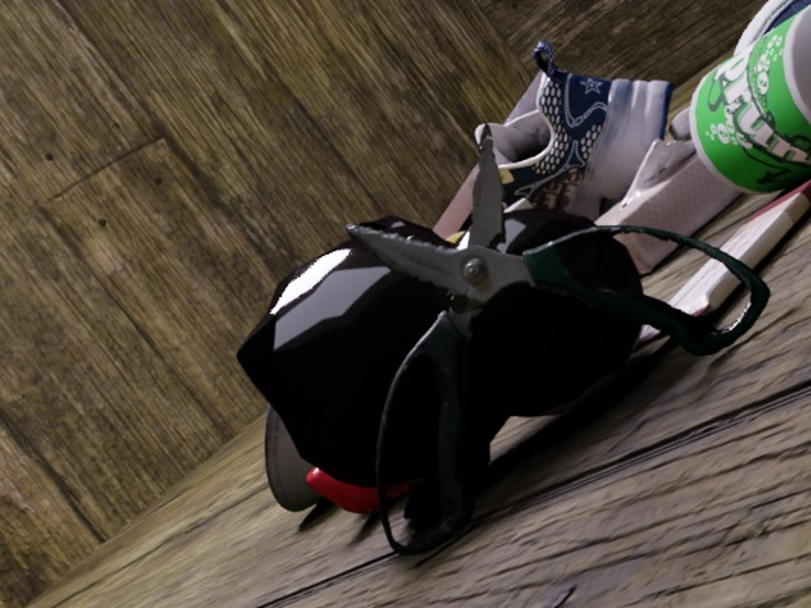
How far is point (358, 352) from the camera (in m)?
0.625
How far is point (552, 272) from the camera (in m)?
0.618
